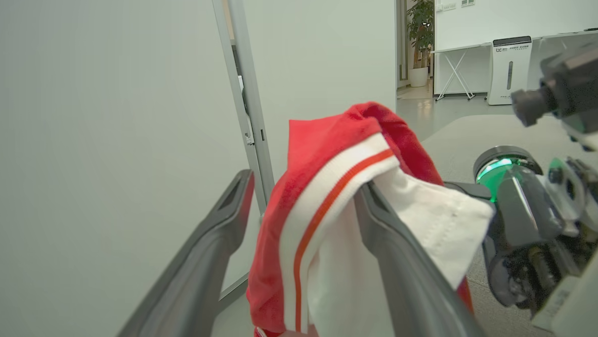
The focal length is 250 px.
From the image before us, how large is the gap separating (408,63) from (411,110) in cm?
183.2

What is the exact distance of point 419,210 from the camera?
10.3cm

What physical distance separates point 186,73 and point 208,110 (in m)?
0.097

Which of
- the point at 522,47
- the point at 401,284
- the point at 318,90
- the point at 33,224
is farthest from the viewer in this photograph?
the point at 522,47

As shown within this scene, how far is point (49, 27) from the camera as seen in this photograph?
384mm

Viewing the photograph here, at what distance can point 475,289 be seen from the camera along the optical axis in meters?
0.347

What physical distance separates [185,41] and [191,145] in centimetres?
23.9

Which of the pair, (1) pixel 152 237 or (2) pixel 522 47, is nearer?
(1) pixel 152 237

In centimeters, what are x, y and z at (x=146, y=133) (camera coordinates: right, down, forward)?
(-32.8, -7.6, 52.4)

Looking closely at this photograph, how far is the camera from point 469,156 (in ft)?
2.134

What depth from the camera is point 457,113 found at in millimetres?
2899

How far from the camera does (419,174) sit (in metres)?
0.143

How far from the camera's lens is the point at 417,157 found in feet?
0.459

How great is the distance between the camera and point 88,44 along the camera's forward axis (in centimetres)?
42.8

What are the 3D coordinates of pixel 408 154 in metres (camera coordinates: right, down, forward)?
(0.061, -0.008, 0.139)

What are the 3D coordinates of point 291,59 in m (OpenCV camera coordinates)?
(-0.023, -0.348, 0.785)

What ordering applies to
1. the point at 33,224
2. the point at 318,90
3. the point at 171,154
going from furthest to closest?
the point at 318,90
the point at 171,154
the point at 33,224

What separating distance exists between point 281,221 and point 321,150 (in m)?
0.034

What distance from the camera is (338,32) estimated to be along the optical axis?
0.919 m

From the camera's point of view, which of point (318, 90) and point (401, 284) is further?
point (318, 90)

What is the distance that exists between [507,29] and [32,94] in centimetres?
413.3

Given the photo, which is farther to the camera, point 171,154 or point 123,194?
point 171,154

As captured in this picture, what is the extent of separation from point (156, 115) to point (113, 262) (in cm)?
32.7
